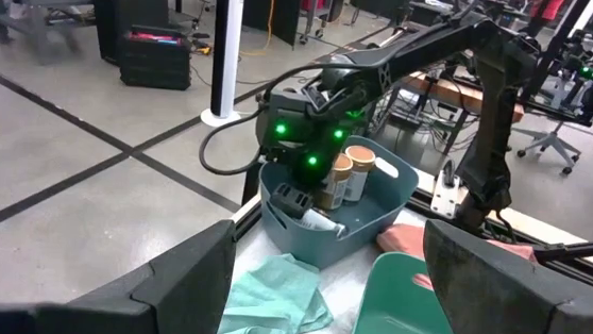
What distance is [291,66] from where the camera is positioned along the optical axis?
12.908 ft

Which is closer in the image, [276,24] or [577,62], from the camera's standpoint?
[577,62]

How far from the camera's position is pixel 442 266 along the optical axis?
0.09 meters

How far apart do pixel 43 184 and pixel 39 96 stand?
1.04m

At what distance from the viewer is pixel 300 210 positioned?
516 mm

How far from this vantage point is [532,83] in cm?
150.6

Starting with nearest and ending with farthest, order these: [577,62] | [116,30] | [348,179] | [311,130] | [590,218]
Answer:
[311,130] → [348,179] → [577,62] → [590,218] → [116,30]

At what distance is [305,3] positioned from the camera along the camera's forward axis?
478.9 cm

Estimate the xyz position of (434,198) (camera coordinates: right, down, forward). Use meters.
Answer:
(0.314, 0.072, 0.777)

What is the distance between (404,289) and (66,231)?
5.368 feet

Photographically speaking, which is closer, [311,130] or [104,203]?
[311,130]

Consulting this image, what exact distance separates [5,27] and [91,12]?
0.68 metres

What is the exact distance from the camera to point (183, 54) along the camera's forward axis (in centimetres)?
281.6

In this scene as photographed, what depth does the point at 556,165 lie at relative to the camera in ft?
10.31

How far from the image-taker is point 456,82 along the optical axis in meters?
1.64

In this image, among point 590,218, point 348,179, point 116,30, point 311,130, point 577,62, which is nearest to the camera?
point 311,130

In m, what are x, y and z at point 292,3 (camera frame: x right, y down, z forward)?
(-0.046, -2.048, 4.373)

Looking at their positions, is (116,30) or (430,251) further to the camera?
(116,30)

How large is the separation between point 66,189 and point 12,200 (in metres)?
0.22

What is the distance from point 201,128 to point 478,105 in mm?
1797

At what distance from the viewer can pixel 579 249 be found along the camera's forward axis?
0.63 m

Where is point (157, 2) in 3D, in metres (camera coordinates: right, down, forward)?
(-1.203, -1.424, 3.028)

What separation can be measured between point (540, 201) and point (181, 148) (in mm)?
2679
